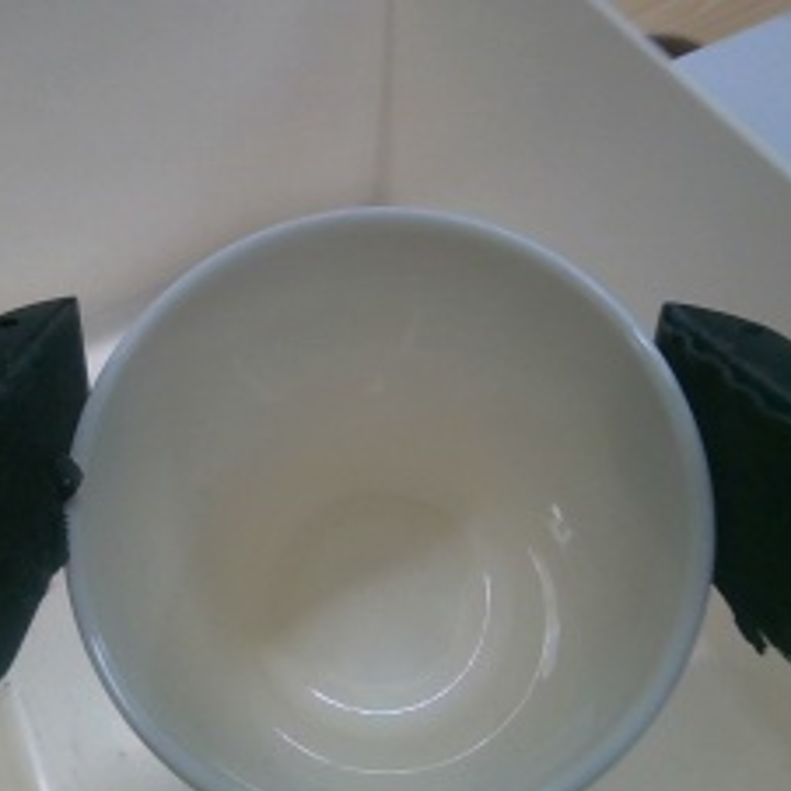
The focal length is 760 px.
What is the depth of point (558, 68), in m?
0.191
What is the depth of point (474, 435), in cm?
11.7
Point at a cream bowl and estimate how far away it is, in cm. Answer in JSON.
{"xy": [386, 526], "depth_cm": 12.8}
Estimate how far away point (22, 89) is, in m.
0.223
